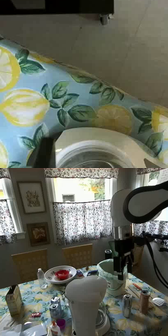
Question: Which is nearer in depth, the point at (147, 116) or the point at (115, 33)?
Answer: The point at (147, 116)

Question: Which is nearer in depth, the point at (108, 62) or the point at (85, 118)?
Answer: The point at (85, 118)

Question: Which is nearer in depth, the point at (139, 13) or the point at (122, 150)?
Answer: The point at (122, 150)

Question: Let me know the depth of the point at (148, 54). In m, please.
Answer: 1.36 m

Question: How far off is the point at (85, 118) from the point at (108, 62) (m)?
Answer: 0.81 m

